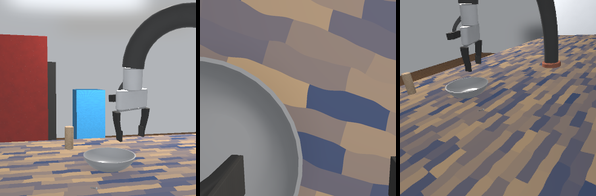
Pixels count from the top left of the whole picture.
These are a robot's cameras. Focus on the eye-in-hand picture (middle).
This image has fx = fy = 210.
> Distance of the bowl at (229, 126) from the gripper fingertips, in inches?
4.1 inches
